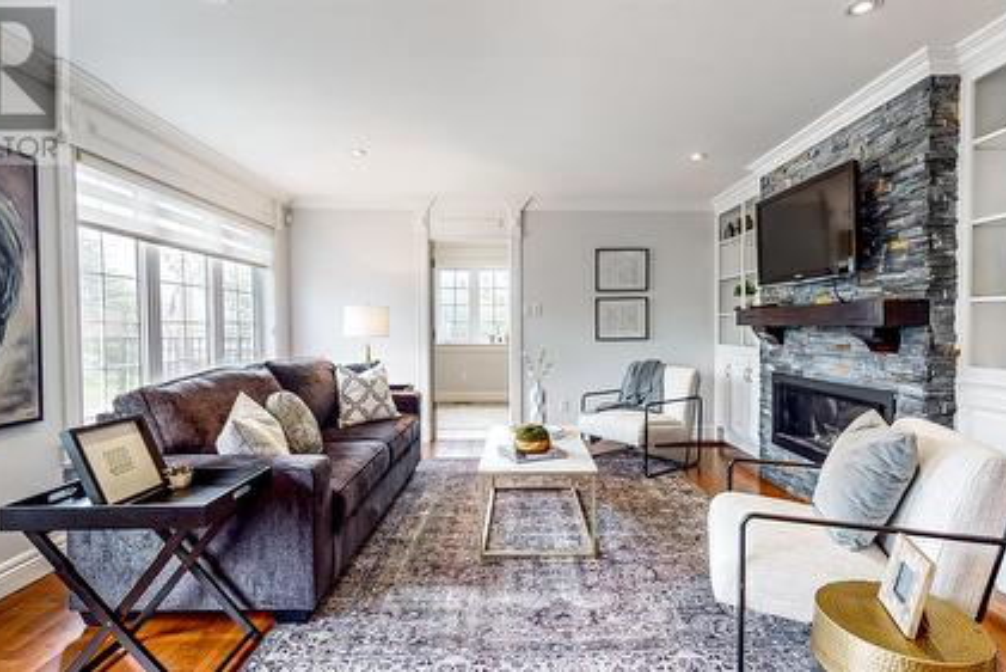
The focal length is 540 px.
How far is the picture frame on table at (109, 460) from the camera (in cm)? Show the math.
Opposite edges: (102, 421), (135, 501)
Real span ≈ 28.5 cm
Span in the image = sqrt((135 - 102)^2 + (501 - 421)^2) = 87 px
Depth = focal length * real span / span in the image = 540 * 28.5 / 87 = 176.9 cm
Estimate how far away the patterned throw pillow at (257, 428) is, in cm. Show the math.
Opposite edges: (215, 442), (288, 443)
Real span ≈ 33.2 cm
Span in the image = sqrt((288 - 215)^2 + (443 - 442)^2) = 73 px
Depth = focal length * real span / span in the image = 540 * 33.2 / 73 = 245.6 cm
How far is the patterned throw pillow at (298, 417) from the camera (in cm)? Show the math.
Opposite edges: (279, 391), (315, 453)
Real span ≈ 39.3 cm
Span in the image = sqrt((315 - 279)^2 + (453 - 391)^2) = 72 px
Depth = focal length * real span / span in the image = 540 * 39.3 / 72 = 294.8 cm
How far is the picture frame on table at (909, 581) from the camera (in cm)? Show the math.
Opposite edges: (913, 540), (897, 627)
Real span ≈ 23.0 cm
Span in the image = sqrt((913 - 897)^2 + (627 - 540)^2) = 88 px
Depth = focal length * real span / span in the image = 540 * 23.0 / 88 = 141.1 cm
